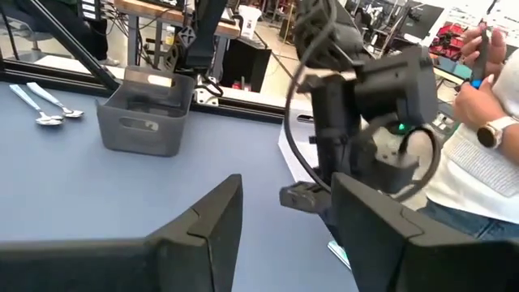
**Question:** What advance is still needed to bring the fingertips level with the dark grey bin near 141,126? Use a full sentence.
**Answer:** Looking down the gripper's axis, the fingertips are behind the dark grey bin near 141,126 by 287 mm.

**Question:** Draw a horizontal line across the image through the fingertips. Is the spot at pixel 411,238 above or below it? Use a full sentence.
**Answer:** In the image, the spot at pixel 411,238 is below the fingertips.

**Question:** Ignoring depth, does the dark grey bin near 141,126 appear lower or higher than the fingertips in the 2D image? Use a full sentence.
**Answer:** The dark grey bin near 141,126 is higher in the 2D image.

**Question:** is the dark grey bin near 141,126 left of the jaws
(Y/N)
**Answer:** Y.

